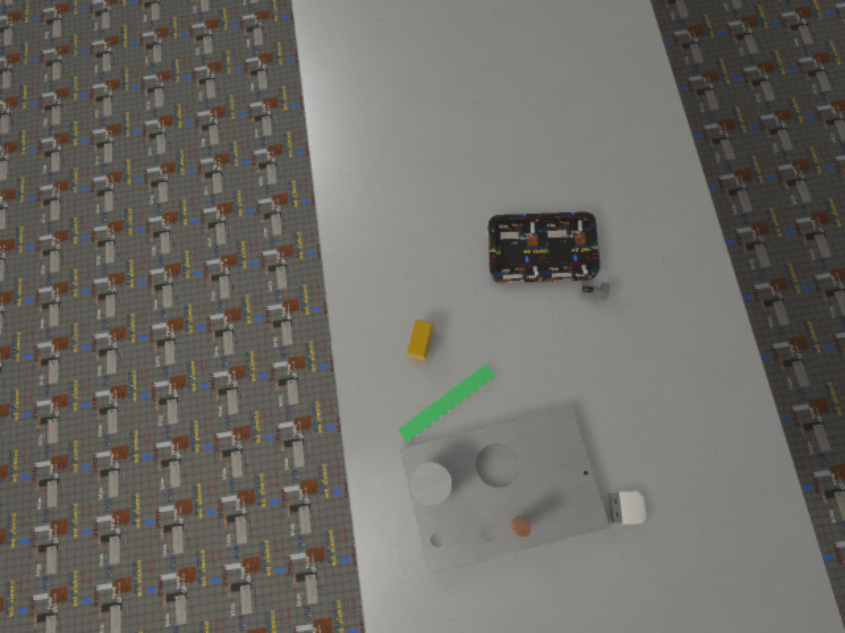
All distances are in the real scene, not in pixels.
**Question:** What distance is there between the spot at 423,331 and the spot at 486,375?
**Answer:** 97 millimeters

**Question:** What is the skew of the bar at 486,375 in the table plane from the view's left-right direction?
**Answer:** 36°

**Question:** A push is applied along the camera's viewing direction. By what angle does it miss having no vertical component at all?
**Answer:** 75°

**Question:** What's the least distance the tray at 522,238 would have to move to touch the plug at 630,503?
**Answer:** 265 millimeters

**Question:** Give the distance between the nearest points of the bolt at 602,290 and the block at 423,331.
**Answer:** 193 millimeters

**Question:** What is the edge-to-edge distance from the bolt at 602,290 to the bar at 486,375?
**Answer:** 152 millimeters

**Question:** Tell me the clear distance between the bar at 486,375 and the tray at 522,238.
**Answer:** 109 millimeters

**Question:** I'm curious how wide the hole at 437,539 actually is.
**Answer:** 16 millimeters

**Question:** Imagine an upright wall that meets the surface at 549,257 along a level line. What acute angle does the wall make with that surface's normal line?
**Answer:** 0°

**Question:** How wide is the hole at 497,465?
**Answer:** 51 millimeters

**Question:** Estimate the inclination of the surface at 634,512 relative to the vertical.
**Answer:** 89°

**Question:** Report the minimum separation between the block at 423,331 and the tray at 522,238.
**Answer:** 102 millimeters

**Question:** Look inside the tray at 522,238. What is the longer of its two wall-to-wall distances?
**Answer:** 123 millimeters

